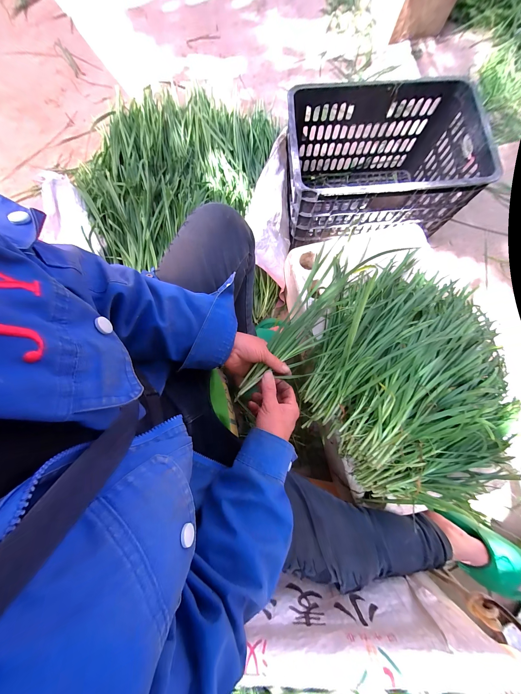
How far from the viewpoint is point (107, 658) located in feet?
0.370

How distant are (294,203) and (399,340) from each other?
451mm

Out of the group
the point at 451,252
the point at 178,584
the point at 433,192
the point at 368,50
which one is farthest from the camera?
the point at 368,50

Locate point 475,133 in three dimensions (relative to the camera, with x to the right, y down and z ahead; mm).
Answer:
(546, -542, 578)

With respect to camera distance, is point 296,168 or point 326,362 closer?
point 326,362

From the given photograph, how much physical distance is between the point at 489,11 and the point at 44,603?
2.010 m

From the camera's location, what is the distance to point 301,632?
1.017 feet

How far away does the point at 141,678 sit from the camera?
4.52 inches

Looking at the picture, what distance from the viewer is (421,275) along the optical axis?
0.543m

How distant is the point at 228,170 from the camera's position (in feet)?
2.222

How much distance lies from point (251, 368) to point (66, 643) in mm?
324

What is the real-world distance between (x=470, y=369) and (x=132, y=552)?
603 millimetres

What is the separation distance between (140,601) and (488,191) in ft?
4.327

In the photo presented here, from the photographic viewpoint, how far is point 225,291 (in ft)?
1.170

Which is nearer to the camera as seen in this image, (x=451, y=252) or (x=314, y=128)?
(x=314, y=128)

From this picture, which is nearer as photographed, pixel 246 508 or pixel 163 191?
pixel 246 508

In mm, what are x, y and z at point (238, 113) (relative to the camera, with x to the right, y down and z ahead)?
(-67, -700, 682)

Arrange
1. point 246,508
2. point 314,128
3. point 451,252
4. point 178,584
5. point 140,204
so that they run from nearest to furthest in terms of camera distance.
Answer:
1. point 178,584
2. point 246,508
3. point 140,204
4. point 314,128
5. point 451,252

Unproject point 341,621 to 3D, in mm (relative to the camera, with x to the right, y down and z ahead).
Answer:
(121, 410, 340)

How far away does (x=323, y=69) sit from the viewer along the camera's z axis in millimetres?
946

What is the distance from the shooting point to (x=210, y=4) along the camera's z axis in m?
0.990

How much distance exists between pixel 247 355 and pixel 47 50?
1.592 metres

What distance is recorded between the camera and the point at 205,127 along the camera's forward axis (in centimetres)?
65.8
